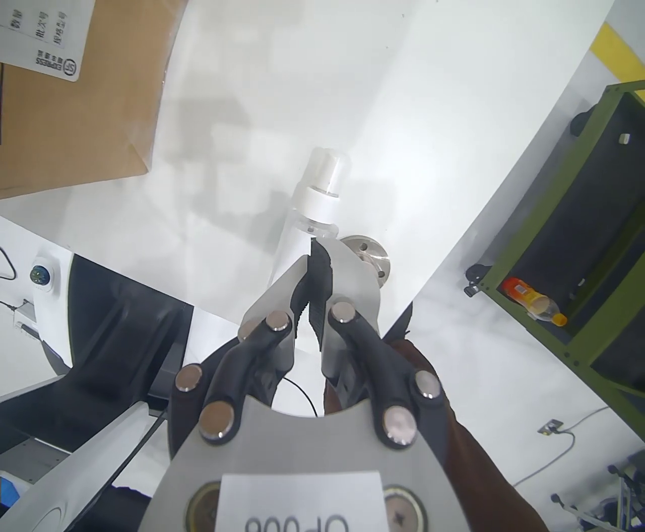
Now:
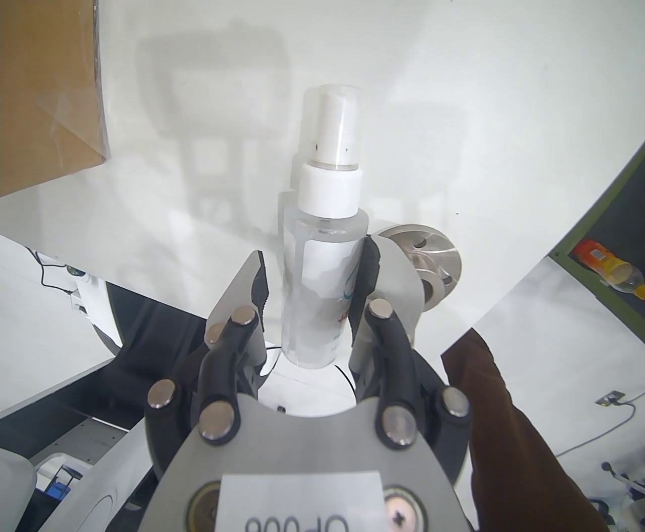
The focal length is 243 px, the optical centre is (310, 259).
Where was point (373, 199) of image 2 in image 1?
[335, 217]
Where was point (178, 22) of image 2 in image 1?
[223, 97]
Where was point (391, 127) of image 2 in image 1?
[347, 174]
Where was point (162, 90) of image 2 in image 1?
[203, 134]
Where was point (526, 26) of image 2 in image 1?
[421, 126]
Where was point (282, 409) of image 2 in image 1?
hidden
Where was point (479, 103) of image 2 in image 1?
[396, 165]
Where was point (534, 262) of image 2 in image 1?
[437, 264]
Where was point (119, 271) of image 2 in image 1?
[129, 262]
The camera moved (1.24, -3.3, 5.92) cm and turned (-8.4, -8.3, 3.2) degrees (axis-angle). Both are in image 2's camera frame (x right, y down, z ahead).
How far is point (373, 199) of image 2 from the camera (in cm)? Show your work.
Same point in image 1: (335, 217)
Lens distortion: small
Corrected for the turn = (335, 217) rotated by (8.4, 8.3, -3.2) degrees = (369, 175)
Disparity in y = 175 - 199 = -24 px
Pixels from centre = 175 - 259 = -84 px
Depth = (focal length * move down - pixels from centre * move ahead) / disparity = (243 * (-3.3) - (-84) * 5.92) / (-24) = (-801.9 - (-497.28)) / (-24) = -304.62 / (-24) = 12.7 cm
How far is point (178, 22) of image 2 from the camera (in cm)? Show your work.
Same point in image 1: (223, 97)
Lens distortion: too large to triangulate
Estimated depth: about 9.7 cm
